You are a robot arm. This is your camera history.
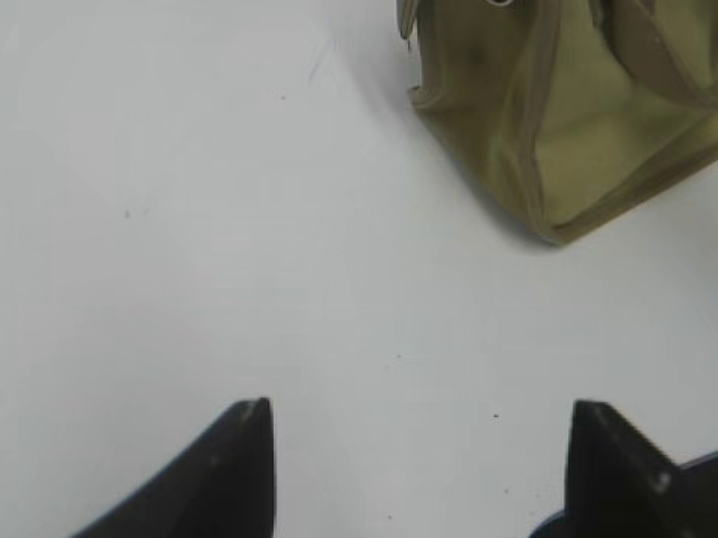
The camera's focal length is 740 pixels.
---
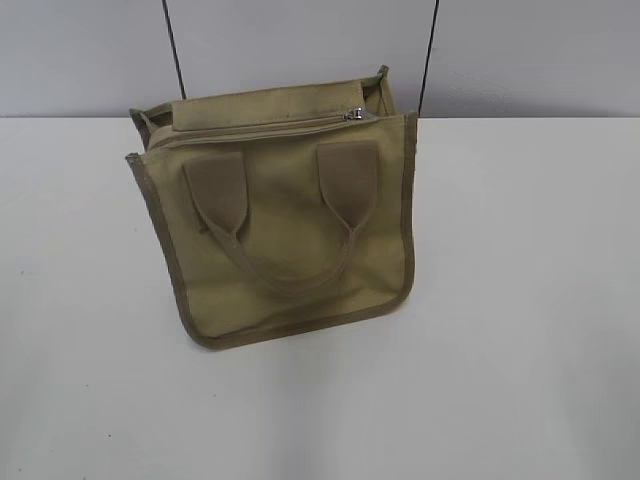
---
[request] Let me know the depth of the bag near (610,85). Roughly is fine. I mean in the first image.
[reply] 14 inches
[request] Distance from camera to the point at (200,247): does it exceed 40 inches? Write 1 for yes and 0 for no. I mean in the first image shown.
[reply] 0
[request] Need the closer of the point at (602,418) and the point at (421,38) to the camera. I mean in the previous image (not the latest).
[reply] the point at (602,418)
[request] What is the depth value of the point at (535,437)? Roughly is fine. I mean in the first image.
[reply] 14 inches
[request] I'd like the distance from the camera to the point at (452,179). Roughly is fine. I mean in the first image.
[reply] 18 inches
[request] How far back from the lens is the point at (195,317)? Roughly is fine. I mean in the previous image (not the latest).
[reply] 16 inches
